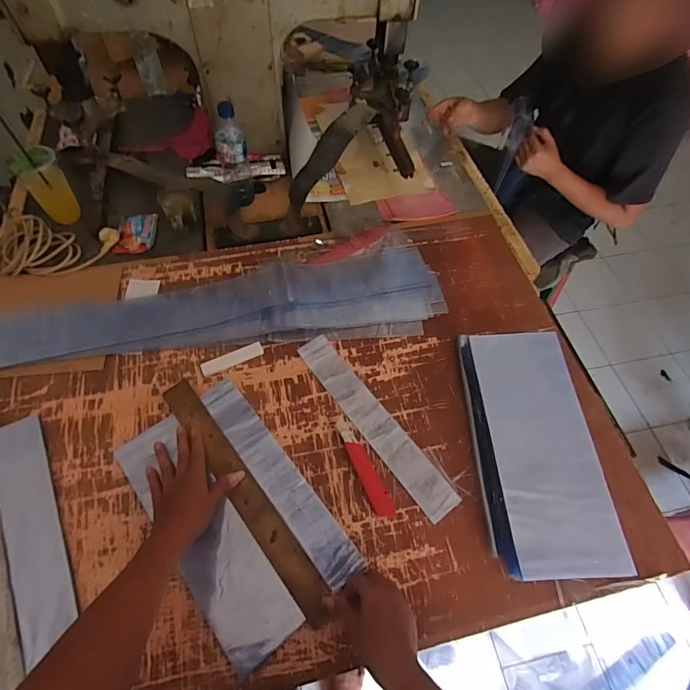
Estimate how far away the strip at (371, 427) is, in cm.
72.1
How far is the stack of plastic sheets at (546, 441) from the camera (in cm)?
66.6
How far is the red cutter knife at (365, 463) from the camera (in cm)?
66.7
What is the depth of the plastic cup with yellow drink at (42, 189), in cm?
89.3
